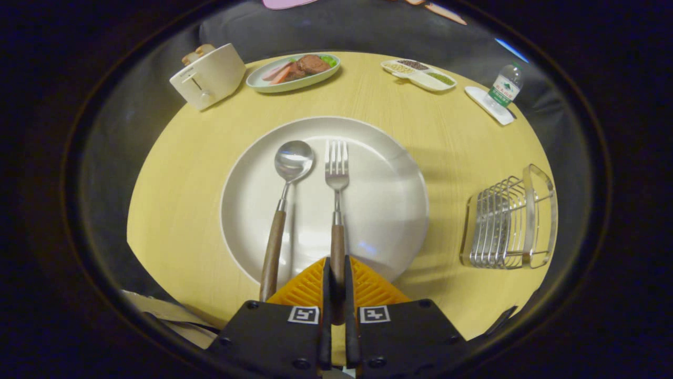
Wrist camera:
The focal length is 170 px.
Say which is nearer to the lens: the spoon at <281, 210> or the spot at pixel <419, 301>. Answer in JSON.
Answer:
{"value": "spot at pixel <419, 301>"}
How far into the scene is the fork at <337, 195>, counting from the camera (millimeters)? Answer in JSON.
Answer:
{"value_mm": 171}
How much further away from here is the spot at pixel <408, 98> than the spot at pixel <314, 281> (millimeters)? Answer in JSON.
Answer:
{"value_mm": 132}
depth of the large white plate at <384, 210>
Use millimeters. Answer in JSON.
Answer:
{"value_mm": 167}
